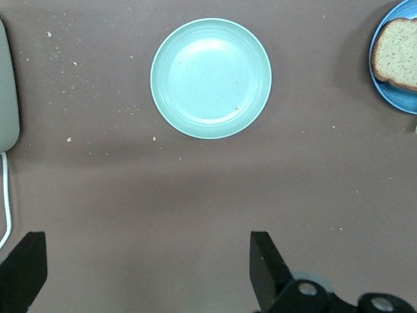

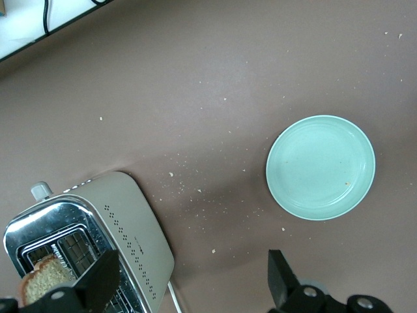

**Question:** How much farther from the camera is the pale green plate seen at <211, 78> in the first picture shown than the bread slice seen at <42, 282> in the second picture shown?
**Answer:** 24.2cm

